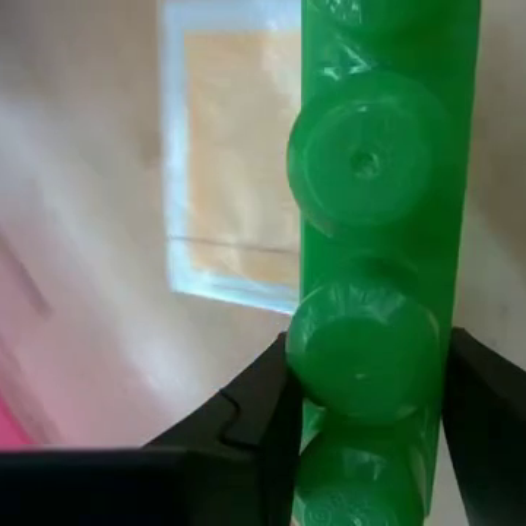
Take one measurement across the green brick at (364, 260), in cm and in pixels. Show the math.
True span ≈ 2.7 cm
Edge pixels: (301, 256), (455, 268)
Apparent span = √((455 - 301)² + (268 - 256)²) = 154 px
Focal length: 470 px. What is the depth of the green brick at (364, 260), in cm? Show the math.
Distance from the camera = focal length × true span / apparent span = 470 × 2.7 / 154 = 8.2 cm
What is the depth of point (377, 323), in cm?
7.5
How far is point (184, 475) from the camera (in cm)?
3.7
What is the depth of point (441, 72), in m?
0.074
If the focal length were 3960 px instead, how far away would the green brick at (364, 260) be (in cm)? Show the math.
Distance from the camera = focal length × true span / apparent span = 3960 × 2.7 / 154 = 69.4 cm
